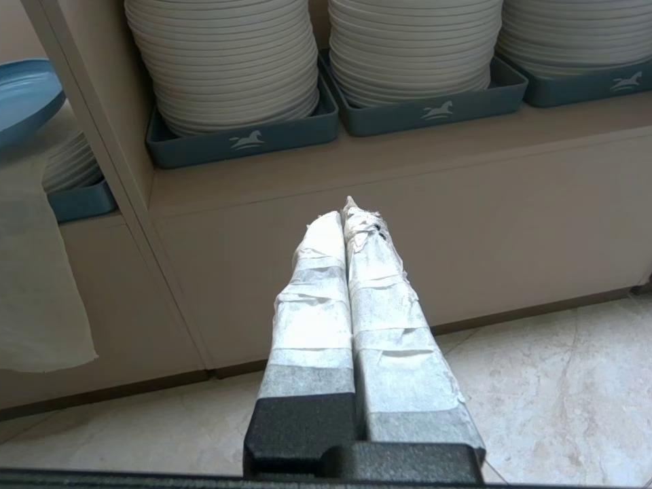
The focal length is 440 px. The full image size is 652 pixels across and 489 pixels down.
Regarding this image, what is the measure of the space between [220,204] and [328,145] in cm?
17.1

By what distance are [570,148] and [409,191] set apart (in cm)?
21.4

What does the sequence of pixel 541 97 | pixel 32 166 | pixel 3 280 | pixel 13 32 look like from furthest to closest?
1. pixel 13 32
2. pixel 541 97
3. pixel 3 280
4. pixel 32 166

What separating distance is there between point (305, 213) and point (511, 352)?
0.485 metres

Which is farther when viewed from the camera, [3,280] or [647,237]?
[647,237]

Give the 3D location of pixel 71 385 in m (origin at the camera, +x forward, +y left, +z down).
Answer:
(0.736, 0.443, 0.245)

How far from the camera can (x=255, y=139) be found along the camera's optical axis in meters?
0.579

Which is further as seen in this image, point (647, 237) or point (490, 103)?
point (647, 237)

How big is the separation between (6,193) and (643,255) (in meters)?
0.955

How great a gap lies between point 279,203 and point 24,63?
381 mm

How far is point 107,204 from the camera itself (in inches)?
20.22

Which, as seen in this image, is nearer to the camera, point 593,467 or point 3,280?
point 3,280

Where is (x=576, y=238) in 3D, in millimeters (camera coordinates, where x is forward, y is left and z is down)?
(701, -394, -9)

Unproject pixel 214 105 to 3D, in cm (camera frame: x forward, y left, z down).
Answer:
(55.2, 14.3, -17.7)

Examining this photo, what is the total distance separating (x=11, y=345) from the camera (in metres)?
0.580

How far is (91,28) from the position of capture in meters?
0.429

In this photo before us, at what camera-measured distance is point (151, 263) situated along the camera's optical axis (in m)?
0.577

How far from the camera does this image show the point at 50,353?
60.5 cm

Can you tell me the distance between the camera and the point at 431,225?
622 millimetres

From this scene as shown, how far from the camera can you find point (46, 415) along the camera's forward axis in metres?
0.768

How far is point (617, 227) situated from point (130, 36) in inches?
30.15

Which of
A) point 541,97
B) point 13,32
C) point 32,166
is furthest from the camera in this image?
point 13,32

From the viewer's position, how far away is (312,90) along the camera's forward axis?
61.5 centimetres
